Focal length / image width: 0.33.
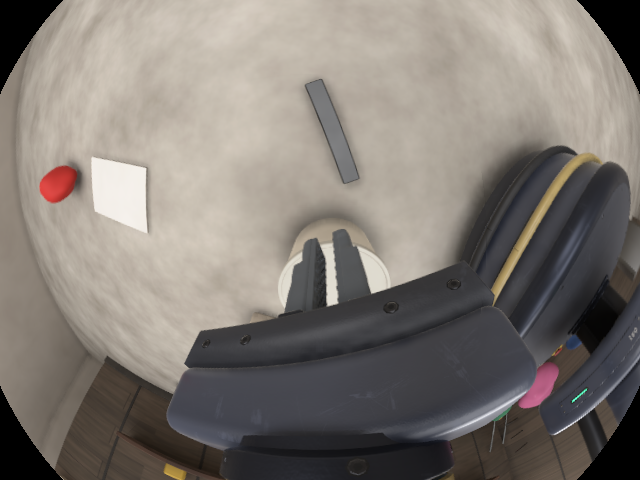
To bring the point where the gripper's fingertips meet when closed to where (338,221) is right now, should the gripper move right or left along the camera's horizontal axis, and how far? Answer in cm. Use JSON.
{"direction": "right", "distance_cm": 2.5}

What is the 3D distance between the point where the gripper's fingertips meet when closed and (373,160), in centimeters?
24.0

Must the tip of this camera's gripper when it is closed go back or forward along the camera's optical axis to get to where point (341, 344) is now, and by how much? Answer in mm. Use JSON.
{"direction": "back", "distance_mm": 103}

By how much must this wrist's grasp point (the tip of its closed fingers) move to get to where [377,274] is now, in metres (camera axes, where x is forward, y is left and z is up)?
(0.137, -0.075, -0.045)

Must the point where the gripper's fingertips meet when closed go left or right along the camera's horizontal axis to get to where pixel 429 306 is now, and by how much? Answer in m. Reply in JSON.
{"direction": "right", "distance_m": 0.024}

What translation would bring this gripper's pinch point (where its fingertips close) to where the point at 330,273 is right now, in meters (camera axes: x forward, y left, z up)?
(0.136, -0.008, -0.042)

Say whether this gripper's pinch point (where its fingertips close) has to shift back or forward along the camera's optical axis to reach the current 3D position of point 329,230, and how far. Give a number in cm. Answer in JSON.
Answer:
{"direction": "forward", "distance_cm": 16.5}

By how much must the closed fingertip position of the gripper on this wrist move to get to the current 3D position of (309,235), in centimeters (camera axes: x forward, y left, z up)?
(17.3, 2.3, 1.1)

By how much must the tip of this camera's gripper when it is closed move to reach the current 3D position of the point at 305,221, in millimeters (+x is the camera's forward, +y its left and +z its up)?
(228, 33, 38)

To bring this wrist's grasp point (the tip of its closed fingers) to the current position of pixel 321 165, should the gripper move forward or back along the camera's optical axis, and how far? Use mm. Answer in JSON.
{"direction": "forward", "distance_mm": 183}

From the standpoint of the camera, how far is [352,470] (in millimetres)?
19

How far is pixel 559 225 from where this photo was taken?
15.6 cm

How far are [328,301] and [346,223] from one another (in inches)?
5.30

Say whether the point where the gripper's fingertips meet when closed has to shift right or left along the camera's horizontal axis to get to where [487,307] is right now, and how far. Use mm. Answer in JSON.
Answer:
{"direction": "right", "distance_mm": 38}

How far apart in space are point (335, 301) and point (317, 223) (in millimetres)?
136

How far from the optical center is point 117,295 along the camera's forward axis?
0.512m

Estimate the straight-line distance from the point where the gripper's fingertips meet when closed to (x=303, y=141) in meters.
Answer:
0.236

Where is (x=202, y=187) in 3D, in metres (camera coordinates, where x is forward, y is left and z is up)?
(0.353, 0.224, 0.100)

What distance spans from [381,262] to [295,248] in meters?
0.132

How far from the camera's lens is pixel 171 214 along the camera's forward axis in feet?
1.236
